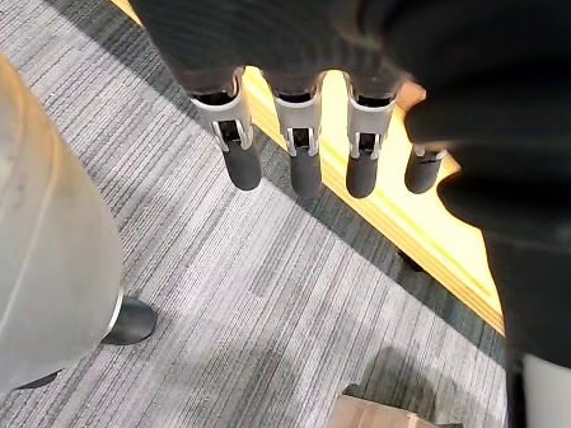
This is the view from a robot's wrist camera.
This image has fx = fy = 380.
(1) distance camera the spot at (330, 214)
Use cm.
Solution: About 73.5 cm from the camera.
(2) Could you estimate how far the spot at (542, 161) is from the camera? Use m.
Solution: I'd estimate 0.049 m.
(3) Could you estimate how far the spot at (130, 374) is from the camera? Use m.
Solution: I'd say 0.530 m.
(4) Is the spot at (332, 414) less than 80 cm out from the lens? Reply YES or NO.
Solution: YES
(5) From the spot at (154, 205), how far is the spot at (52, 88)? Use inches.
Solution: That's roughly 7.7 in.
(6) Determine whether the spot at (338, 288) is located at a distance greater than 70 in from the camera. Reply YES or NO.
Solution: NO
